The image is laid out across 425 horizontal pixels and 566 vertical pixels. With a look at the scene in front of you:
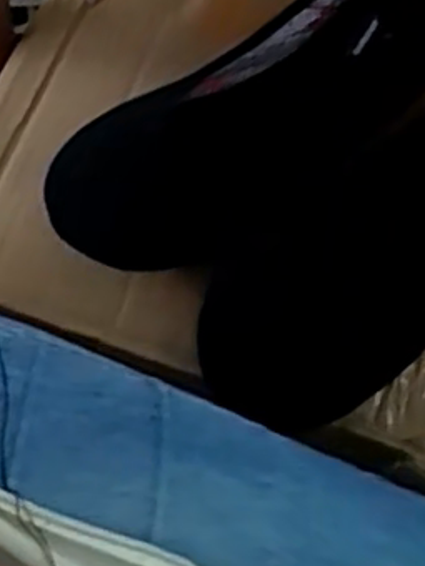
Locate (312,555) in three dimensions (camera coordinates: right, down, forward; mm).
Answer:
(34, 94, 352)

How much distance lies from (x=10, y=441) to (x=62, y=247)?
0.186 meters

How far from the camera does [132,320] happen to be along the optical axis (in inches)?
21.97

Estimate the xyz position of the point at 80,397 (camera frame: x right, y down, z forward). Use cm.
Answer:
(-5.2, 4.5, 38.8)

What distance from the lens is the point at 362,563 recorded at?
352 mm

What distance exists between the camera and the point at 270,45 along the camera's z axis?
555 mm

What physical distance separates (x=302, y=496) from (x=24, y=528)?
0.330 ft

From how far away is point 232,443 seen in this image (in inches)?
15.01

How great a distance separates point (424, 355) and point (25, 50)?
0.307 m

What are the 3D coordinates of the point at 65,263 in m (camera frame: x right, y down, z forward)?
(-0.081, -0.011, 0.539)

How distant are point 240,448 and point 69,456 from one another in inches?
2.57

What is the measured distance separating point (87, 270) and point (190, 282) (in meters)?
0.057

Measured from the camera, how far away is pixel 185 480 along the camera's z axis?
14.36 inches

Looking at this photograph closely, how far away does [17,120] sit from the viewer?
1.922 ft

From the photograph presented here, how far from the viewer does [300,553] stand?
35.2 cm

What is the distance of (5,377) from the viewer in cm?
38.7

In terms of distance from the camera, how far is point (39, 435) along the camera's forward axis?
1.223ft

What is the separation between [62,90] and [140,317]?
15.4 cm
